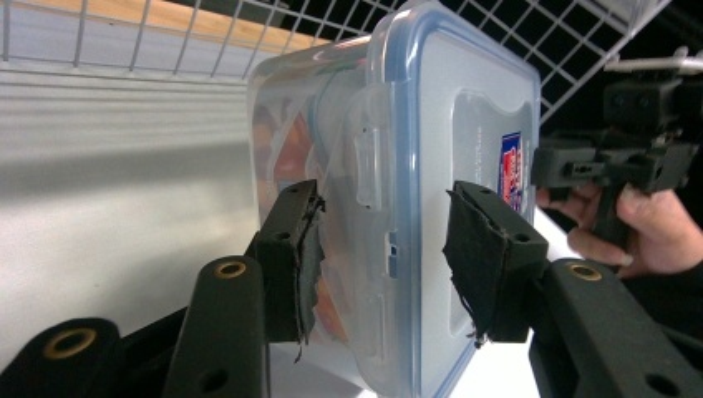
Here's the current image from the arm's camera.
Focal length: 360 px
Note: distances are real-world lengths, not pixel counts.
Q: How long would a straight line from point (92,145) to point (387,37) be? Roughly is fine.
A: It comes to 14 centimeters.
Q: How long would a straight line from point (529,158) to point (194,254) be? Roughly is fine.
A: It comes to 21 centimeters.
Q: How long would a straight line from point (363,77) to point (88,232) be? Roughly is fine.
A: It comes to 11 centimeters.
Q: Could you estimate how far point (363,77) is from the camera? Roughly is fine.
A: Maybe 9 centimeters.
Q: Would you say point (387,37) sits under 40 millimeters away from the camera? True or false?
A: false
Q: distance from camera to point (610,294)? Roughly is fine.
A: 6 centimeters, roughly.
